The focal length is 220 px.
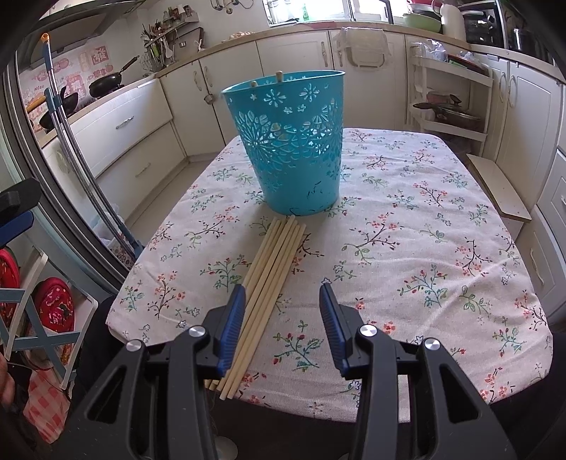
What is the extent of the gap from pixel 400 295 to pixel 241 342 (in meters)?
0.142

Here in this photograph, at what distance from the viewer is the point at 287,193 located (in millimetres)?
240

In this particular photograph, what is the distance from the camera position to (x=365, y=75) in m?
0.781

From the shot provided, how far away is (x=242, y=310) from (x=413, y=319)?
13.8 cm

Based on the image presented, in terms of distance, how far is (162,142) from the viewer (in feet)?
3.964

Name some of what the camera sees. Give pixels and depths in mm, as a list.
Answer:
- teal holder (294,142): 188 mm
- desk (407,230): 216 mm

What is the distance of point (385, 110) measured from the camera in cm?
88.7

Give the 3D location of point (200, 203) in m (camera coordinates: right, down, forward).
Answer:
(-0.128, -0.052, 0.321)

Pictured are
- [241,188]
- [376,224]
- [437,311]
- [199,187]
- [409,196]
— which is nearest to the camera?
[437,311]

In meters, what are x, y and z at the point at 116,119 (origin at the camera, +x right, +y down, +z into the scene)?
(-0.900, -0.633, 0.783)

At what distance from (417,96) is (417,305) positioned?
99.7cm

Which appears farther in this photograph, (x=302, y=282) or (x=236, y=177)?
(x=236, y=177)

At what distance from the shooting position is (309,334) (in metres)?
0.162

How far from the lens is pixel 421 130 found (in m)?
0.715

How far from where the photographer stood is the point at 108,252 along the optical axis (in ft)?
1.381

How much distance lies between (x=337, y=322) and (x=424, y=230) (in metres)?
0.192

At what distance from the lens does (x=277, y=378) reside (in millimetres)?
138

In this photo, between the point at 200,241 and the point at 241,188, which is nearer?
the point at 200,241
